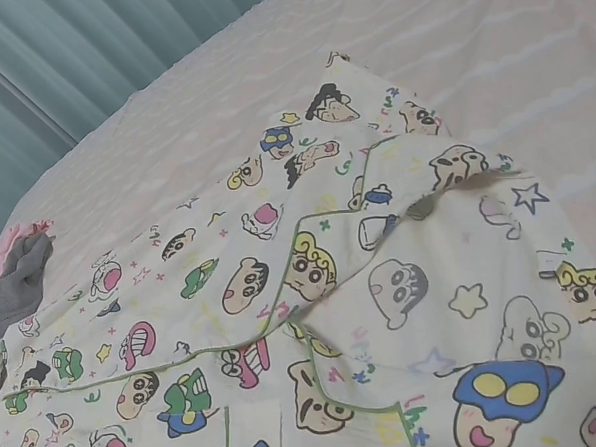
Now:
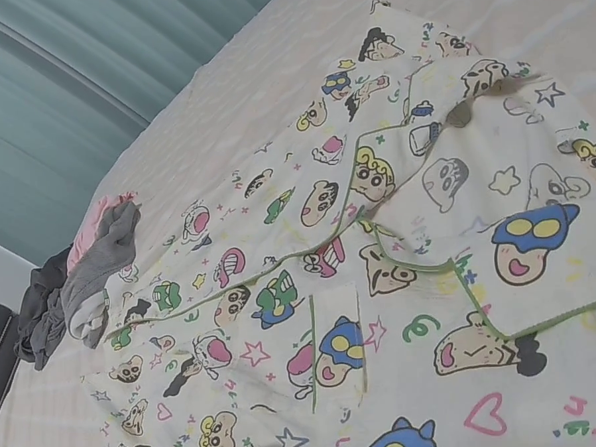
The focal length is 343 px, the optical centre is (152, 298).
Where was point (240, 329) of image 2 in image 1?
[144, 430]
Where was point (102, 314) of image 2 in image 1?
[0, 366]
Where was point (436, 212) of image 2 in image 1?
[383, 327]
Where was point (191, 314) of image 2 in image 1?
[92, 393]
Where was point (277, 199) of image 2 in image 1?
[197, 268]
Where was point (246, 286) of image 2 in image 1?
[154, 374]
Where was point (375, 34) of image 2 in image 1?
[329, 90]
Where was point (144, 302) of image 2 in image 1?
[43, 366]
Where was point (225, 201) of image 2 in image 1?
[140, 259]
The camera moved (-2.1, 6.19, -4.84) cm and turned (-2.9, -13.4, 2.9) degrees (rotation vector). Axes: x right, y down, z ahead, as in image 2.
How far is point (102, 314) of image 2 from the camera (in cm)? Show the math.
In image 1: (0, 366)
Lens distortion: too large to triangulate
Depth by eye ~ 64.4 cm
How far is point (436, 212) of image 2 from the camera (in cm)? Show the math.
In image 1: (383, 327)
Lens distortion: too large to triangulate
Depth by eye ~ 19.6 cm
